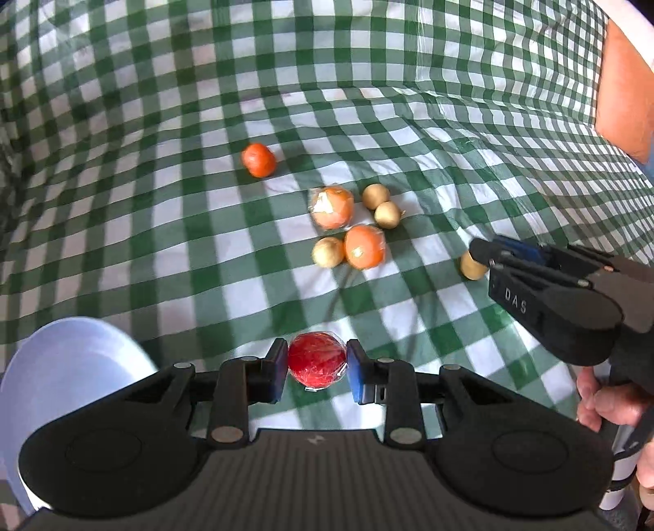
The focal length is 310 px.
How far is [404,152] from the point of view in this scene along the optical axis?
0.345m

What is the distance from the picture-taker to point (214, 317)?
0.745ft

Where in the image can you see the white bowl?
(61,391)

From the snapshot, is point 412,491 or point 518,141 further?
point 518,141

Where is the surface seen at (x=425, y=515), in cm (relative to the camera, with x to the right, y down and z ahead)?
(1.8, 4.1, 3.7)

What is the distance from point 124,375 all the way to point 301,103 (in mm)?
389

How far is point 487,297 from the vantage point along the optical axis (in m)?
0.249

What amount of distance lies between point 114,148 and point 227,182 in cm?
20.6

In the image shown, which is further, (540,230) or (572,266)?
(540,230)

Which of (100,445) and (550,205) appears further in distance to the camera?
(550,205)

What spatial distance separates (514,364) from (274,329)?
0.672 ft

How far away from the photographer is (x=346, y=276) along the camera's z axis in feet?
0.828

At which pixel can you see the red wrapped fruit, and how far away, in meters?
(316,364), 0.138 meters

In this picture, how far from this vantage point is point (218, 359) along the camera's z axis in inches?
8.23

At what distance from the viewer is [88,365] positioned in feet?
0.598

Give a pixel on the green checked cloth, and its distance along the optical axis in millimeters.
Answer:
(162, 245), 257 millimeters

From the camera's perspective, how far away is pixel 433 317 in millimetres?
238

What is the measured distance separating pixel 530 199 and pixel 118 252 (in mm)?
478

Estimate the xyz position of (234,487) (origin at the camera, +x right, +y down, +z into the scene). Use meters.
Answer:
(-0.015, 0.039, 0.044)

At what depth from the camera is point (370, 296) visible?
244 millimetres
